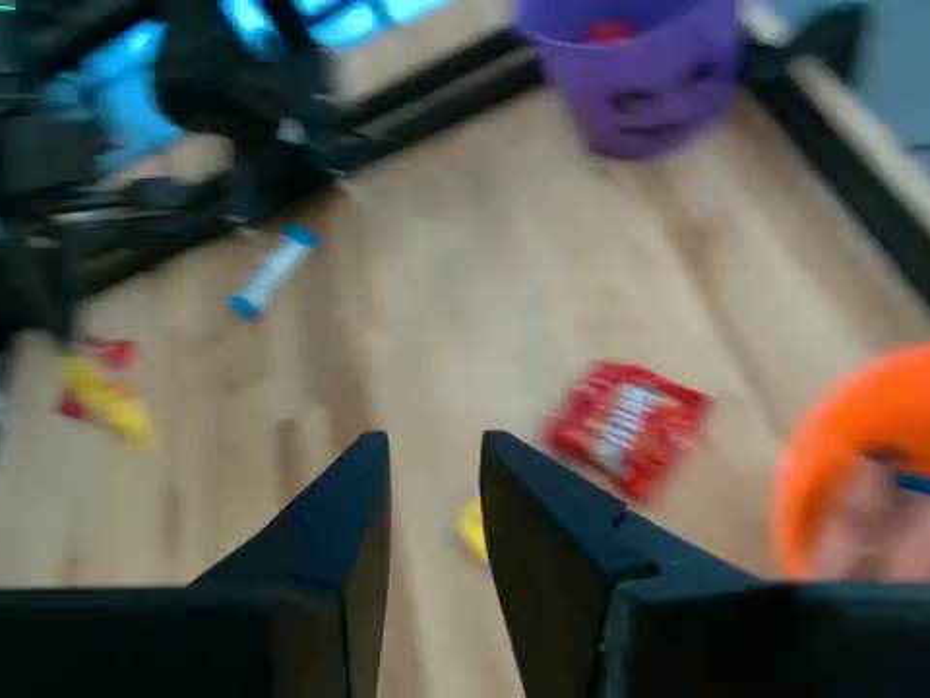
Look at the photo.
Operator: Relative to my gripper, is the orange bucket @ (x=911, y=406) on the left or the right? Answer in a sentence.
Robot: Horizontally, the orange bucket is offset from the gripper to the right.
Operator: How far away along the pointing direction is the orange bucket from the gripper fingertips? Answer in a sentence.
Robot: The forward distance from the fingertips along the gripper's axis to the orange bucket is 0.131 metres.
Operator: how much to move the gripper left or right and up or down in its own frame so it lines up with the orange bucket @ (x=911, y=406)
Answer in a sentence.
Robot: The sideways and vertical offset from the gripper's axis to the orange bucket @ (x=911, y=406) is 0.202 metres right and 0.054 metres down.
